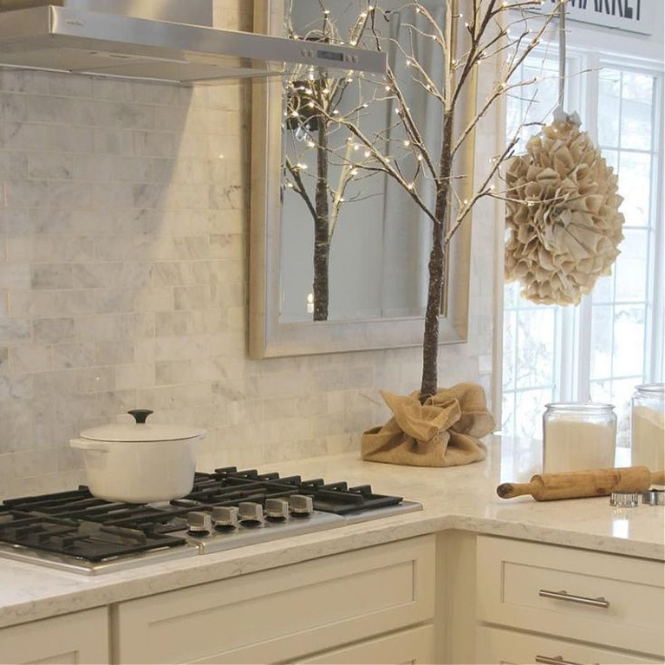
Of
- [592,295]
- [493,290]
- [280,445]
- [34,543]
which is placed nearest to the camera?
[34,543]

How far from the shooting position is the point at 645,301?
4.99 metres

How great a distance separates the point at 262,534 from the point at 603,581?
1.97ft

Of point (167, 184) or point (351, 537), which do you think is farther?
point (167, 184)

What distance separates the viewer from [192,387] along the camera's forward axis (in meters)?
2.75

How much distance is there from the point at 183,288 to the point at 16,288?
408 mm

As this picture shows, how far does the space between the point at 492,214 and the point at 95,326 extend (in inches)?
50.7

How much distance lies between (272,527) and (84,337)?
2.05ft

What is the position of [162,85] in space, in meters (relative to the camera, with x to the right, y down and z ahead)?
(-0.35, -0.51, 2.65)

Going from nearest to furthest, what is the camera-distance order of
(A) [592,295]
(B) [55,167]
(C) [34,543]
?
(C) [34,543] → (B) [55,167] → (A) [592,295]

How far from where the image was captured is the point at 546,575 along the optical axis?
7.48 ft

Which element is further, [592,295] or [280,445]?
[592,295]

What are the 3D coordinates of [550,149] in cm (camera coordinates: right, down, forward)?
(51, -43, 299)

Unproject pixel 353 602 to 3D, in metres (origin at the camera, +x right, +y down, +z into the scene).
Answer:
(0.04, 0.47, 2.24)

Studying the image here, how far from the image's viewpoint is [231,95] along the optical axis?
9.15 ft

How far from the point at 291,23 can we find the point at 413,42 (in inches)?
16.8

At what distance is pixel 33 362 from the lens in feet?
8.07

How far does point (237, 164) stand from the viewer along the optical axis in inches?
111

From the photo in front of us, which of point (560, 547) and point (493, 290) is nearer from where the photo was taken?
point (560, 547)

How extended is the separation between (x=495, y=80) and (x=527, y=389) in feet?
4.60

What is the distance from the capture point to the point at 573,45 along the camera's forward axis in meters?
4.40

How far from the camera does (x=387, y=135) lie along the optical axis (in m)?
3.06

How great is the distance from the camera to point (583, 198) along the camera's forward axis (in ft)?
9.80
